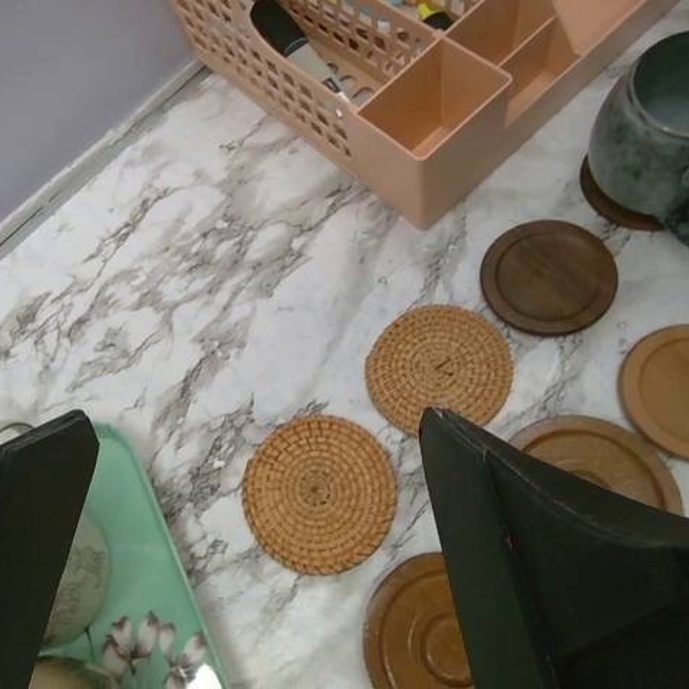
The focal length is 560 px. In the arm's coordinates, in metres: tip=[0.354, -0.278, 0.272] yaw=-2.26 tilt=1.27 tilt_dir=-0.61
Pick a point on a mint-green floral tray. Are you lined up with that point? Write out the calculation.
Mint-green floral tray: at (150, 635)
Going straight down, the gripper lands at: (364, 518)
Gap right in the image ≈ -0.153 m
Gap up in the image ≈ -0.073 m
Image right, in the arm's axes = (cos(yaw), sin(yaw)) = (cos(-2.26), sin(-2.26)) = (-0.636, -0.772)
Image up, in the arm's axes = (-sin(yaw), cos(yaw)) = (0.772, -0.636)
Move = gap right × image right + gap up × image up = -0.153 × (-0.636, -0.772) + (-0.073) × (0.772, -0.636) = (0.041, 0.165) m
Goal = tip + move = (0.354, -0.278) + (0.041, 0.165) = (0.395, -0.113) m
Length of the move = √(0.041² + 0.165²) = 0.170 m
Lined up (within 0.02 m)? 0.170 ≥ 0.02, so no
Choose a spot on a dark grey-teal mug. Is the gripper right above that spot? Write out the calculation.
Dark grey-teal mug: at (662, 150)
Going straight down, the gripper lands at: (364, 518)
Gap right in the image ≈ 0.194 m
Gap up in the image ≈ 0.191 m
Image right, in the arm's axes = (cos(yaw), sin(yaw)) = (cos(-2.26), sin(-2.26)) = (-0.636, -0.772)
Image up, in the arm's axes = (-sin(yaw), cos(yaw)) = (0.772, -0.636)
Move = gap right × image right + gap up × image up = 0.194 × (-0.636, -0.772) + 0.191 × (0.772, -0.636) = (0.024, -0.271) m
Goal = tip + move = (0.354, -0.278) + (0.024, -0.271) = (0.378, -0.549) m
Length of the move = √(0.024² + (-0.271)²) = 0.272 m
Lined up (within 0.02 m)? 0.272 ≥ 0.02, so no
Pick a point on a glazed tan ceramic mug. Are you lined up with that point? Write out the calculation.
Glazed tan ceramic mug: at (79, 599)
Going straight down, the gripper lands at: (364, 518)
Gap right in the image ≈ -0.188 m
Gap up in the image ≈ -0.049 m
Image right, in the arm's axes = (cos(yaw), sin(yaw)) = (cos(-2.26), sin(-2.26)) = (-0.636, -0.772)
Image up, in the arm's axes = (-sin(yaw), cos(yaw)) = (0.772, -0.636)
Move = gap right × image right + gap up × image up = -0.188 × (-0.636, -0.772) + (-0.049) × (0.772, -0.636) = (0.082, 0.176) m
Goal = tip + move = (0.354, -0.278) + (0.082, 0.176) = (0.436, -0.102) m
Length of the move = √(0.082² + 0.176²) = 0.194 m
Lined up (within 0.02 m)? 0.194 ≥ 0.02, so no
